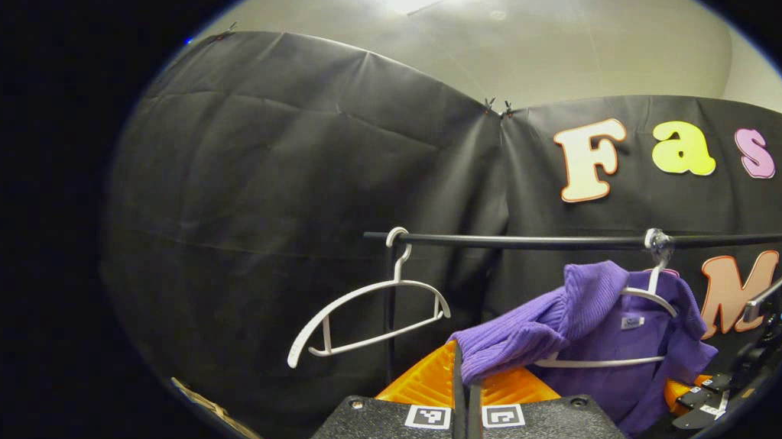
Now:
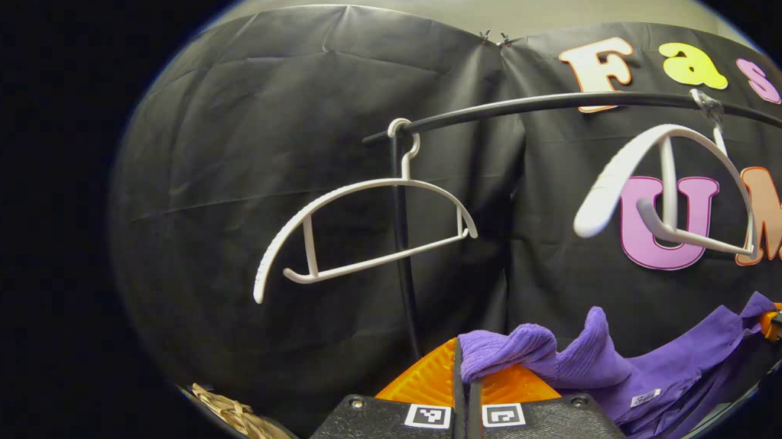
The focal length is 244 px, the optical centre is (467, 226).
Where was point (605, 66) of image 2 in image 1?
[595, 152]
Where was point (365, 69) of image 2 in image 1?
[373, 141]
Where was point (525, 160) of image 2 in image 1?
hidden
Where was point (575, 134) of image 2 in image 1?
[554, 222]
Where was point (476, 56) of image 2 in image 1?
[477, 129]
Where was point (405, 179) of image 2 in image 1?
[396, 281]
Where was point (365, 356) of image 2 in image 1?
[338, 396]
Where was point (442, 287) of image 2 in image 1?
[413, 349]
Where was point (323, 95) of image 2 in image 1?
[332, 164]
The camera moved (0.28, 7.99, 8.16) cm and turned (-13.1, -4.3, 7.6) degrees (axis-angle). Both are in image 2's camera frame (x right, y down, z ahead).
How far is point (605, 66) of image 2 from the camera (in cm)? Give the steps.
Match in image 1: (595, 152)
Lens distortion: too large to triangulate
Estimated depth ~ 50.4 cm
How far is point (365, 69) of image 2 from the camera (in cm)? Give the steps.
Match in image 1: (373, 141)
Lens distortion: too large to triangulate
Estimated depth ~ 42.1 cm
